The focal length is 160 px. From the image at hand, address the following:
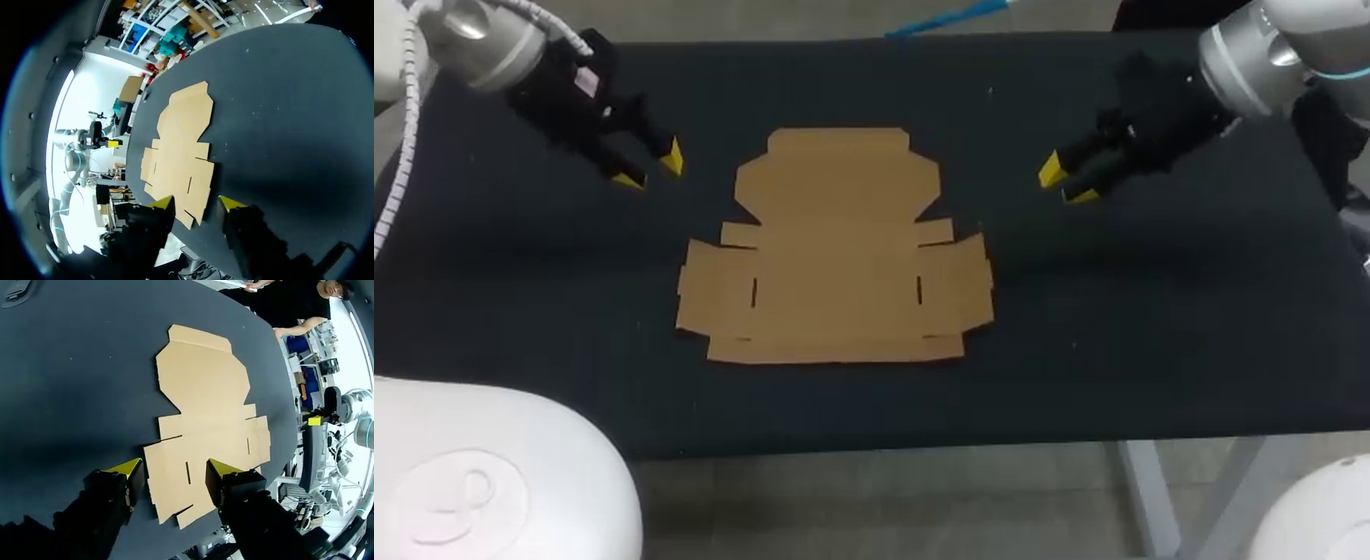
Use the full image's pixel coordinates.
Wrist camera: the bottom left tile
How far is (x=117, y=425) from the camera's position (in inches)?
8.01

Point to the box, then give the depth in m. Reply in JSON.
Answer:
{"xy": [204, 422], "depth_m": 0.293}

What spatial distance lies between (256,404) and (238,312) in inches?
13.55

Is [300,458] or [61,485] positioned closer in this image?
[61,485]

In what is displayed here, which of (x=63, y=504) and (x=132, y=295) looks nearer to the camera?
(x=63, y=504)

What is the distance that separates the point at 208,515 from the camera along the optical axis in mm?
288

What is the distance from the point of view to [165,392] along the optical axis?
0.820ft

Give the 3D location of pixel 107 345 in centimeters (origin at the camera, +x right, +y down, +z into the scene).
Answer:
(-12.2, -11.4, 19.7)

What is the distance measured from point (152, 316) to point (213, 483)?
0.29m

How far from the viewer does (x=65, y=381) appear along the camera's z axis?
161 millimetres

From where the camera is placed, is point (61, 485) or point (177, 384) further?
point (177, 384)

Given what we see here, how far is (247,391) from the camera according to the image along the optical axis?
1.276 ft

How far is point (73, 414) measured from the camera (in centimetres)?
16.7

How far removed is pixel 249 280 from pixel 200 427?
3.40 m

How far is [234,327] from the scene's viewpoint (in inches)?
15.72

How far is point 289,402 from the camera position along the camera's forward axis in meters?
0.61

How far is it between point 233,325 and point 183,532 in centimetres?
55.3

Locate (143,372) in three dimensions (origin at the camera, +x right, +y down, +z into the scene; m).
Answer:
(-0.069, -0.075, 0.231)
